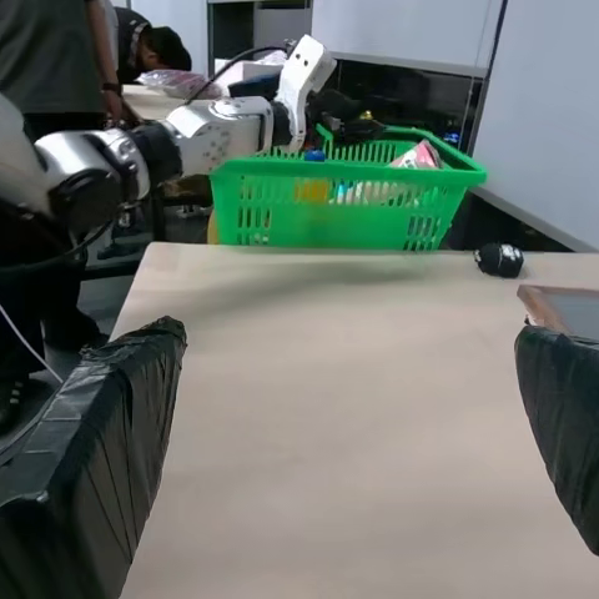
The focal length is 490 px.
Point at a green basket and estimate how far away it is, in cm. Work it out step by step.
Pixel: (277, 200)
Endpoints: (211, 183), (465, 190)
Size in pixels = √((465 - 211)² + (190 - 183)²) = 254 px
Actual size ≈ 33.1 cm
Distance = focal length × actual size / size in pixels = 490 × 33.1 / 254 = 63.9 cm
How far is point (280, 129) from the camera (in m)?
0.521
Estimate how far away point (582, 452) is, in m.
0.076
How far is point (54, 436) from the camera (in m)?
0.060
